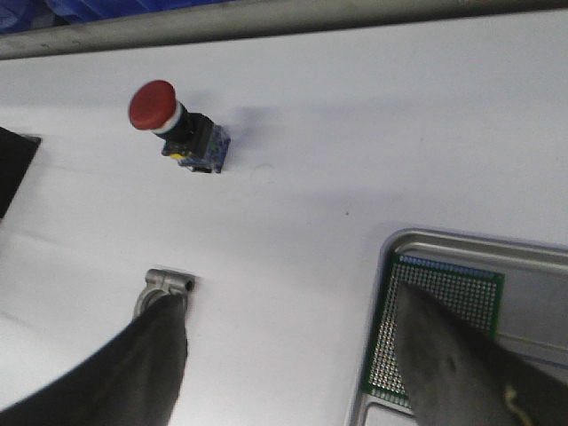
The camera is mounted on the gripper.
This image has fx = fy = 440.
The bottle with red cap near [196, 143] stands eight centimetres high.
